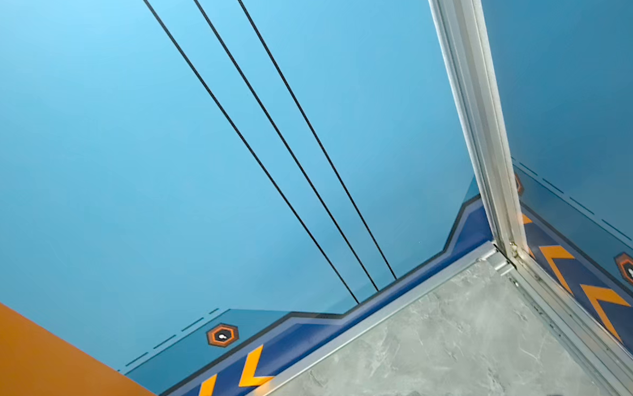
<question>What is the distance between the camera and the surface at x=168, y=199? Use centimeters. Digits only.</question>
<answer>45.2</answer>
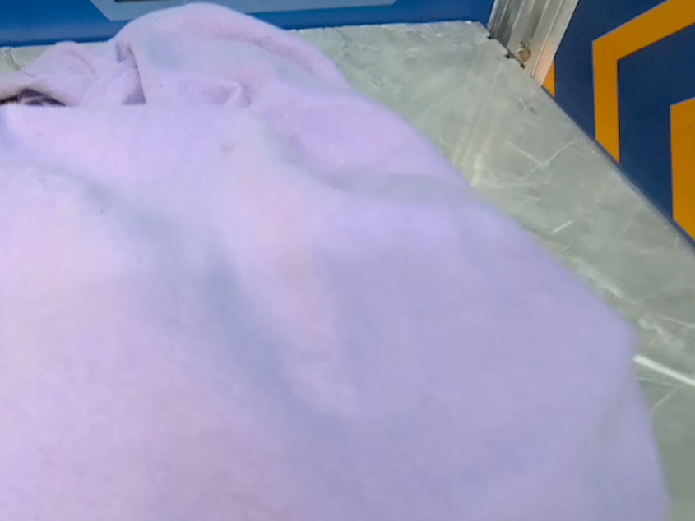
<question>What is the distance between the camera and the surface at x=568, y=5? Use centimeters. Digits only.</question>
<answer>46.6</answer>
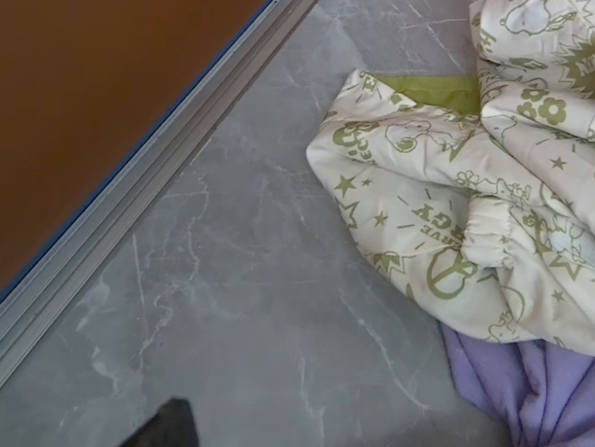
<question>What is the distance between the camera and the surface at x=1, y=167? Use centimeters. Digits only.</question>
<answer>34.4</answer>
